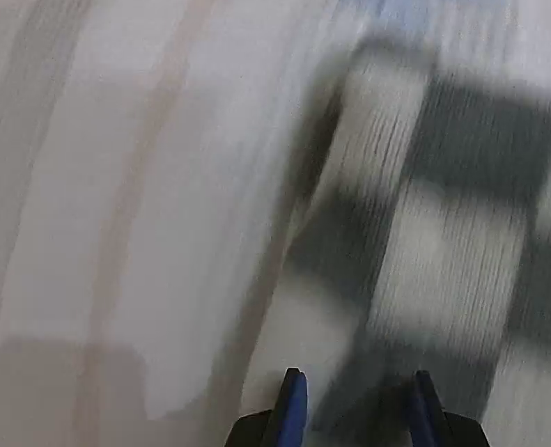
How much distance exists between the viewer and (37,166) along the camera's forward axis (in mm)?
169

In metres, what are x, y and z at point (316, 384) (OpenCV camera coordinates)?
(0.011, 0.048, 0.120)

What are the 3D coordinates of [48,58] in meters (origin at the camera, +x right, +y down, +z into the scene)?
(-0.117, -0.086, 0.183)

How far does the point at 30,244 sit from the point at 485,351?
177mm

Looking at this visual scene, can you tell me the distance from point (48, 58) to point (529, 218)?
22.2cm

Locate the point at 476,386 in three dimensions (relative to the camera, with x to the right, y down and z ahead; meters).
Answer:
(0.059, 0.048, 0.109)

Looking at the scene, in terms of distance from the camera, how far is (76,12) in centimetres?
18.6

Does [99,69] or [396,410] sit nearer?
[396,410]

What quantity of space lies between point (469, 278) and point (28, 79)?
0.22 meters

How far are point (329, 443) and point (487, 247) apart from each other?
77 millimetres

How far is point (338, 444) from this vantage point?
11.5cm

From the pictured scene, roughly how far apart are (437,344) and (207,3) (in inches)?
6.43

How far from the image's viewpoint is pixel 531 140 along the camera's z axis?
0.12m

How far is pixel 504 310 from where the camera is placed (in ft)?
0.37

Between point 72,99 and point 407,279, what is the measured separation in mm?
159

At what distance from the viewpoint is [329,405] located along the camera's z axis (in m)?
0.12

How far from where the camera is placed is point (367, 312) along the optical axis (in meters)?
0.12

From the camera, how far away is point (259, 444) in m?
0.09

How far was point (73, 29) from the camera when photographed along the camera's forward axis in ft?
0.60
